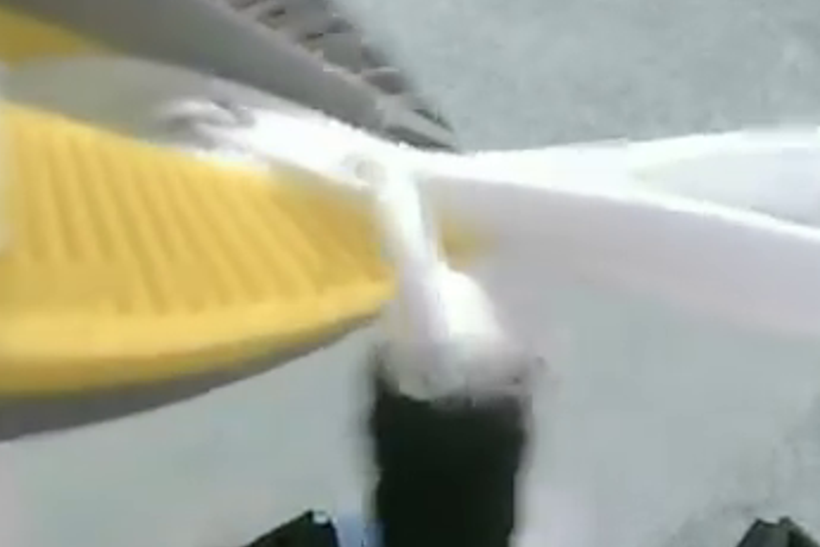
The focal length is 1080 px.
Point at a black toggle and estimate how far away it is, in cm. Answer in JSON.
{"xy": [438, 467], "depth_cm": 12.1}
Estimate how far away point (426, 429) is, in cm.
11.8
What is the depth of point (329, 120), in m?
0.124
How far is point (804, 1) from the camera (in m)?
0.471
